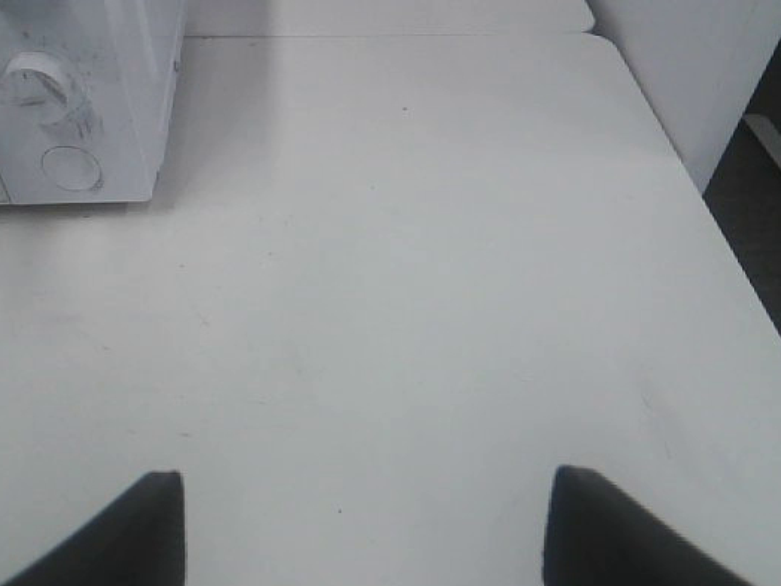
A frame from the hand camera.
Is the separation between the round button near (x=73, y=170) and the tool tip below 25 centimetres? No
